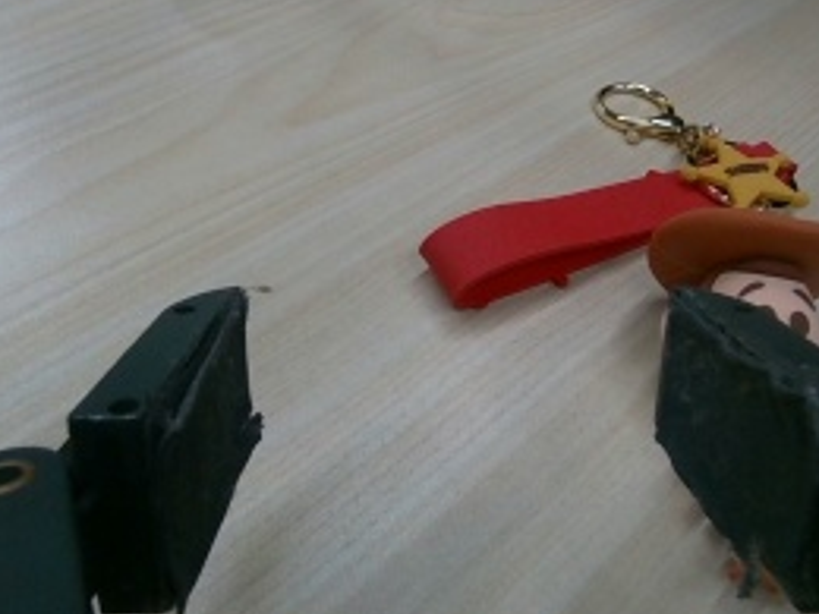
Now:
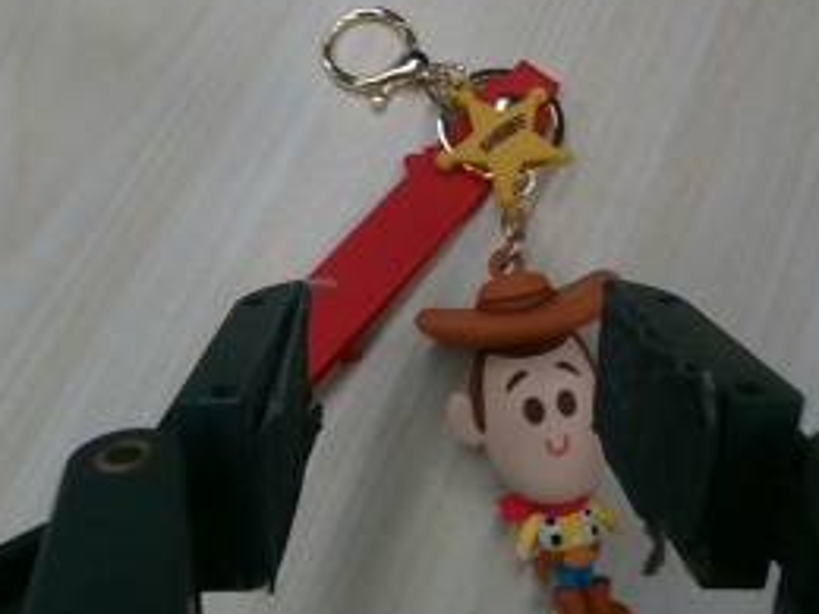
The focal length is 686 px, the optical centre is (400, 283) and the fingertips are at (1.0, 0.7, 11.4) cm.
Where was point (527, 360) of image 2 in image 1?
[767, 276]
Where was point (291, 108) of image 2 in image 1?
[558, 121]
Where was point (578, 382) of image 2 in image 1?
[810, 311]
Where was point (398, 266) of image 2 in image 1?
[624, 225]
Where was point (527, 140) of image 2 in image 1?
[768, 180]
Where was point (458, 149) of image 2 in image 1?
[703, 169]
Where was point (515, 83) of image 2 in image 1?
[758, 150]
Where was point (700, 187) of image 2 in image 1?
out of view
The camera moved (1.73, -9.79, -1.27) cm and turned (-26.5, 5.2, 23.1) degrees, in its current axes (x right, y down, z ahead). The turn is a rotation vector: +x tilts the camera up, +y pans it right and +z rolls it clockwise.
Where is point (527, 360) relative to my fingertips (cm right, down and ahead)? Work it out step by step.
Match in image 1: (767, 276)
Lens distortion: small
Without the rotation = (767, 276) rotated by (26.5, -5.2, -23.1) degrees = (642, -211)
Disparity in y = -211 - 360 = -571 px
Pixels from centre = -211 - 283 = -494 px
Depth = (focal length × move down - pixels from centre × move ahead) / disparity = (686 × (-9.79) - (-494) × (-1.27)) / (-571) = (-6715.94 - 627.38) / (-571) = -7343.32 / (-571) = 12.9 cm
Right of the camera = (x - centre x) × depth / focal length = (527 - 400) × 12.9 / 686 = 2.4 cm
Down from the camera = (y - centre y) × depth / focal length = (360 - 283) × 12.9 / 686 = 1.4 cm
From the fingertips = (right, down, depth) - fingertips = (2.4, 1.4, 12.9) - (1.0, 0.7, 11.4) = (1.4, 0.7, 1.5) cm
Would closing now pinch that exact spot? maybe
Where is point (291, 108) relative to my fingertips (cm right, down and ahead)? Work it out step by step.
Match in image 1: (558, 121)
Lens distortion: small
Without the rotation = (558, 121) rotated by (26.5, -5.2, -23.1) degrees = (358, -329)
Disparity in y = -329 - 108 = -437 px
Pixels from centre = -329 - 283 = -612 px
Depth = (focal length × move down - pixels from centre × move ahead) / disparity = (686 × (-9.79) - (-612) × (-1.27)) / (-437) = (-6715.94 - 777.24) / (-437) = -7493.18 / (-437) = 17.1 cm
Right of the camera = (x - centre x) × depth / focal length = (291 - 400) × 17.1 / 686 = -2.7 cm
Down from the camera = (y - centre y) × depth / focal length = (108 - 283) × 17.1 / 686 = -4.4 cm
From the fingertips = (right, down, depth) - fingertips = (-2.7, -4.4, 17.1) - (1.0, 0.7, 11.4) = (-3.7, -5.1, 5.7) cm
Would closing now pinch that exact spot? no
